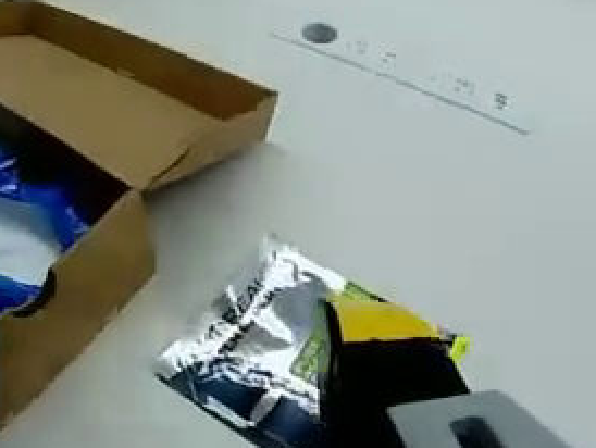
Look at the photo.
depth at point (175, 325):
10.9 in
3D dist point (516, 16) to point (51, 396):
26.3 in
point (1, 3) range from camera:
13.7 in
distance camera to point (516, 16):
21.6 in
